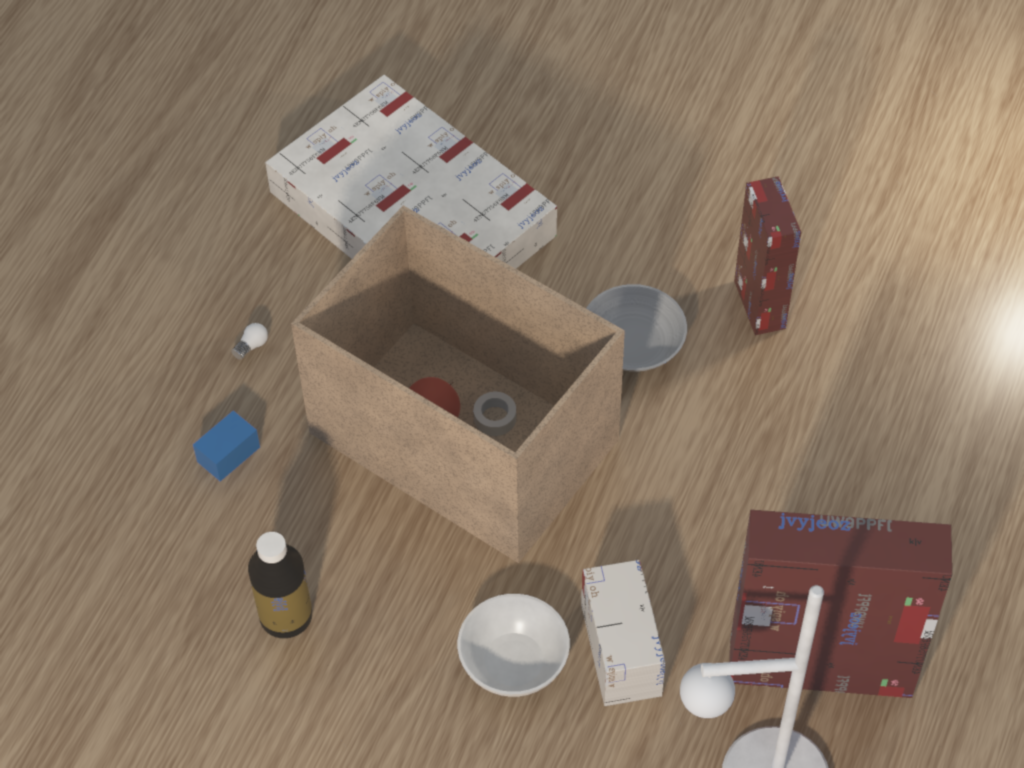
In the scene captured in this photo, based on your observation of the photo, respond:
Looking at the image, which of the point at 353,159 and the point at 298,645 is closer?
the point at 298,645

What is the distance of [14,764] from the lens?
2271 mm

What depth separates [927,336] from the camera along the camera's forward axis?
256.6cm

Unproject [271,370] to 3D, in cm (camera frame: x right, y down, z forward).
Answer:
(-28.6, -1.6, 255.0)

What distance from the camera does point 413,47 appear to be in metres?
2.837

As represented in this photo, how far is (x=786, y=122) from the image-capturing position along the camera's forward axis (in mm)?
2756

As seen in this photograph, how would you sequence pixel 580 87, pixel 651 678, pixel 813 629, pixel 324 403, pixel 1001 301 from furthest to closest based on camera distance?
pixel 580 87 > pixel 1001 301 > pixel 324 403 > pixel 651 678 > pixel 813 629

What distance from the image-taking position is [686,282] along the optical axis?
2.615 metres

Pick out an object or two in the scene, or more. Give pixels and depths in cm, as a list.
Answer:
- block (226,446): 244.6 cm
- bowl (643,324): 257.6 cm

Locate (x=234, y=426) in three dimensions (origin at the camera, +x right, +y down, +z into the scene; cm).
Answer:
(-31.9, 4.9, 246.1)

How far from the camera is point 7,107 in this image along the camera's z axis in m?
2.786

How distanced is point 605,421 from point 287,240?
0.508m

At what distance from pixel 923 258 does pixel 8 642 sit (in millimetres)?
1179

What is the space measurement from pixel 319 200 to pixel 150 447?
37.3 cm

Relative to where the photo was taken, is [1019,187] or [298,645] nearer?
[298,645]

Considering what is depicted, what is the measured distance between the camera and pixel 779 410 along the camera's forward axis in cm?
250.9

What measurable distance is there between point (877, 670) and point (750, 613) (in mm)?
176

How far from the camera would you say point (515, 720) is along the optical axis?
7.521 ft
